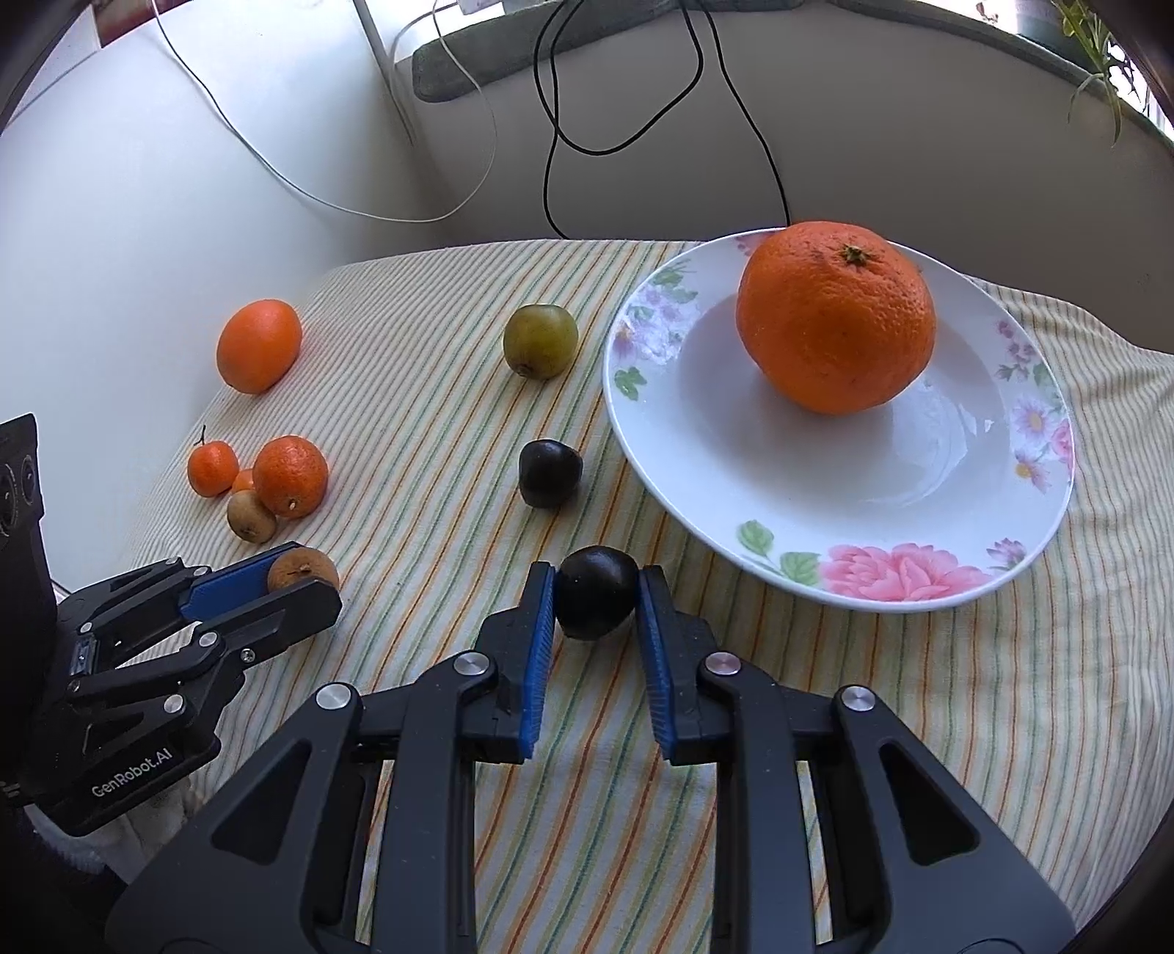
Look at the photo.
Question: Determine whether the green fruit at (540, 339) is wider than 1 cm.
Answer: Yes.

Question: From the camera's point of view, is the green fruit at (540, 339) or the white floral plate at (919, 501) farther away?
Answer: The green fruit.

